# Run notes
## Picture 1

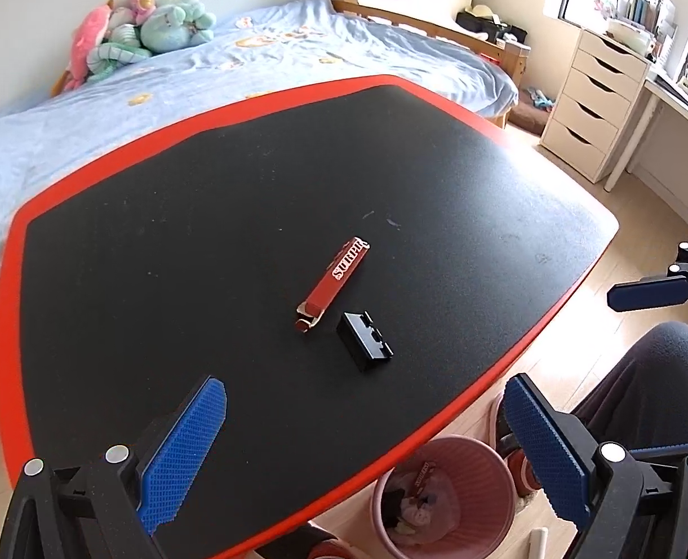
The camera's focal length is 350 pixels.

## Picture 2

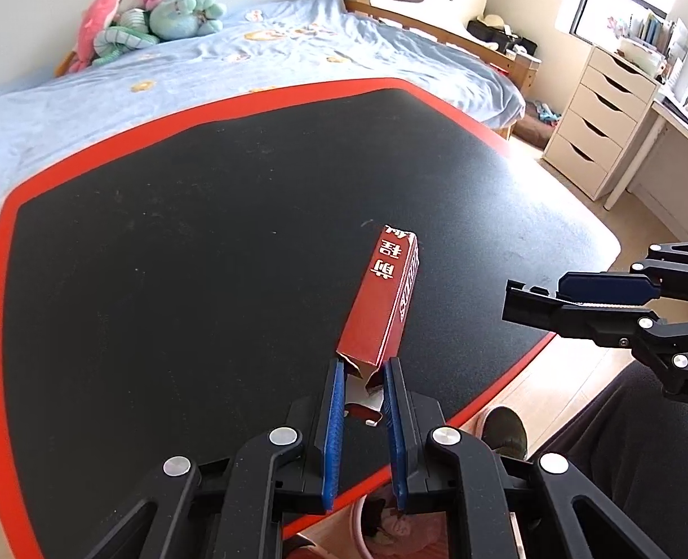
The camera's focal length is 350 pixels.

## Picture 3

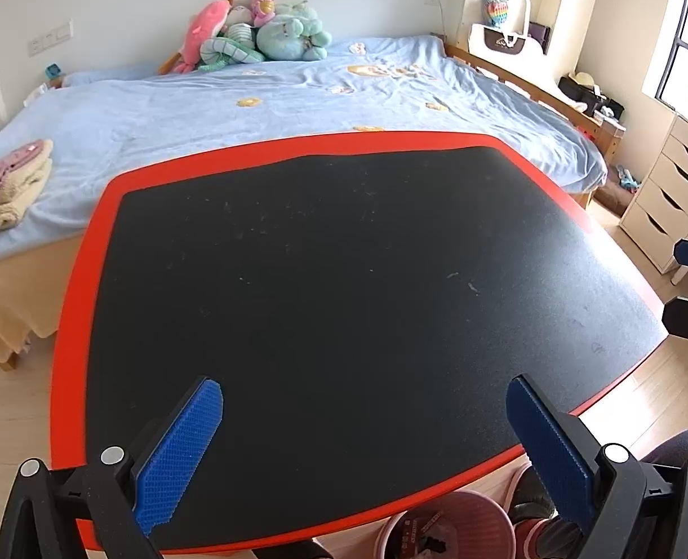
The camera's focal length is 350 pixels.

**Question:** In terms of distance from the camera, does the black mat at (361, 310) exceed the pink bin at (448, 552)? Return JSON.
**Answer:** {"result": false}

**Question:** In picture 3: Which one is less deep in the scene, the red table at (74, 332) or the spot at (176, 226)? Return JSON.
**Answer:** {"result": "red table at (74, 332)"}

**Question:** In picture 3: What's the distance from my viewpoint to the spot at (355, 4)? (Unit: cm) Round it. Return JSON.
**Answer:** {"result_cm": 123}

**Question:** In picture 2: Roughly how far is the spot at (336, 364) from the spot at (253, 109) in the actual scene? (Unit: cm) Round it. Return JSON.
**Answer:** {"result_cm": 45}

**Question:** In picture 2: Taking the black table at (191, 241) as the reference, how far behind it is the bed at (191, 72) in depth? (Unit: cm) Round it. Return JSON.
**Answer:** {"result_cm": 42}

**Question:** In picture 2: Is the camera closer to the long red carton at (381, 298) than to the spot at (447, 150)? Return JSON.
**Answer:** {"result": true}

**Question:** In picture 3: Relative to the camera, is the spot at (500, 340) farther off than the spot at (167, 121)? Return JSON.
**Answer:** {"result": false}

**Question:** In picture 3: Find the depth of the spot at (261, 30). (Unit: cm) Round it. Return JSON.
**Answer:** {"result_cm": 105}

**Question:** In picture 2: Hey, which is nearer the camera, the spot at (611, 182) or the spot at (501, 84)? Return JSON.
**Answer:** {"result": "spot at (501, 84)"}

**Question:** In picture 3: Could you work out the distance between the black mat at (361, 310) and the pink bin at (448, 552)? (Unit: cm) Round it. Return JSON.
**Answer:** {"result_cm": 54}

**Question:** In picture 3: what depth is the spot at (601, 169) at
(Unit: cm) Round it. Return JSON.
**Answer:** {"result_cm": 77}

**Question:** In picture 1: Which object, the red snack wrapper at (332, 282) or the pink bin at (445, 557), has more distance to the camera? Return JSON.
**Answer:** {"result": "pink bin"}

